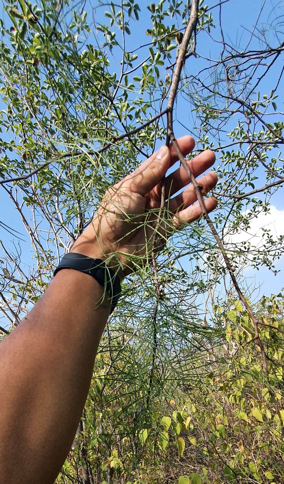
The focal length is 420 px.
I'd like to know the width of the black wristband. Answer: Best guess: 19mm.
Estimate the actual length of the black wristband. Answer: 66mm.
